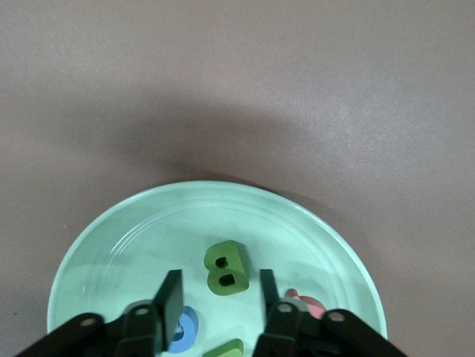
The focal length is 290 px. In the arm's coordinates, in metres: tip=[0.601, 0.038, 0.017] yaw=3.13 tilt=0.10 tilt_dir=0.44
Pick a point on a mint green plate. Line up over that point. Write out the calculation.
Mint green plate: at (160, 230)
Spot straight below the gripper: (221, 278)
Error right in the picture: about -0.038 m
Error up in the picture: about 0.027 m
Picture right, in the arm's axes = (cos(yaw), sin(yaw)) = (cos(3.13), sin(3.13)) = (-1.000, 0.012)
Picture up, in the arm's axes = (-sin(yaw), cos(yaw)) = (-0.012, -1.000)
Move = error right * picture right + error up * picture up = -0.038 * (-1.000, 0.012) + 0.027 * (-0.012, -1.000) = (0.038, -0.027) m
New position = tip + move = (0.601, 0.038) + (0.038, -0.027) = (0.639, 0.011) m
Length of the move = sqrt(0.038^2 + (-0.027)^2) = 0.047 m
Lined up already (within 0.02 m)? 0.047 >= 0.02, so no
